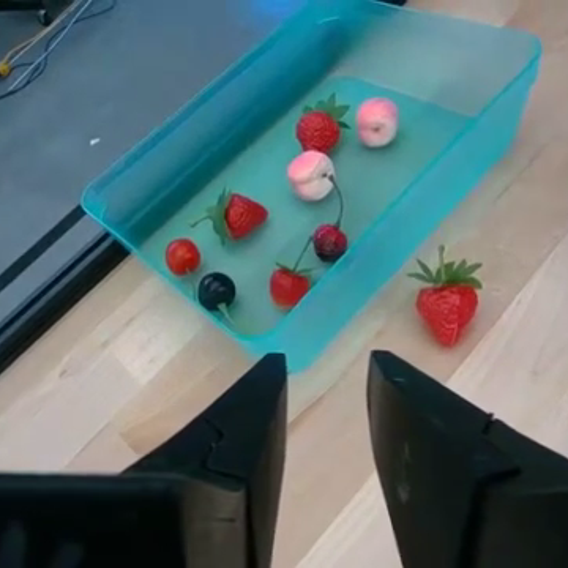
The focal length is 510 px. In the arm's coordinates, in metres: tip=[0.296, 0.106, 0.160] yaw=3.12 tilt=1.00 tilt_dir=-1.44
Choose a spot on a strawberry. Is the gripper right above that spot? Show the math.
Strawberry: at (237, 213)
Where the gripper would land: (370, 536)
Gap right in the picture ≈ -0.065 m
Gap up in the picture ≈ 0.199 m
Picture right, in the arm's axes = (cos(yaw), sin(yaw)) = (cos(3.12), sin(3.12)) = (-1.000, 0.022)
Picture up, in the arm's axes = (-sin(yaw), cos(yaw)) = (-0.022, -1.000)
Move = gap right · picture right + gap up · picture up = -0.065 · (-1.000, 0.022) + 0.199 · (-0.022, -1.000) = (0.061, -0.200) m
Goal = tip + move = (0.296, 0.106) + (0.061, -0.200) = (0.357, -0.094) m
Distance to move = √(0.061² + (-0.200)²) = 0.209 m
Lined up (within 0.02 m)? 0.209 ≥ 0.02, so no
